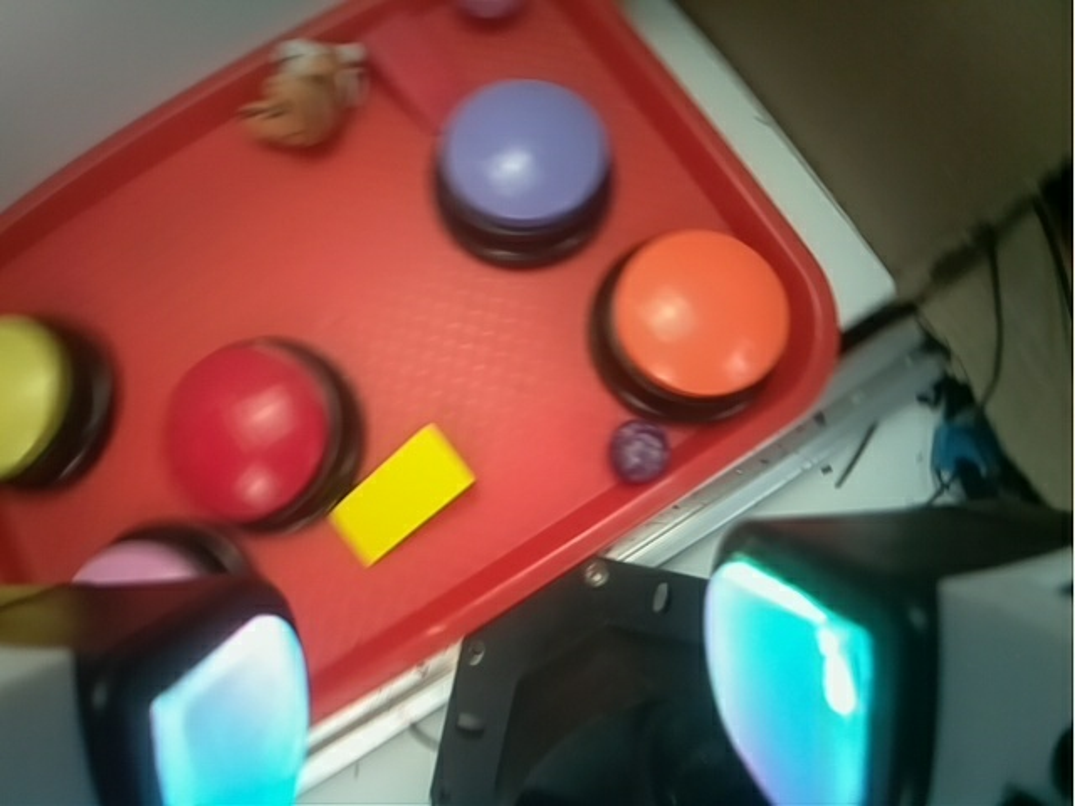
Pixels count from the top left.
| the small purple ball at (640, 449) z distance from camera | 0.23 metres |
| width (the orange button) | 0.07 metres |
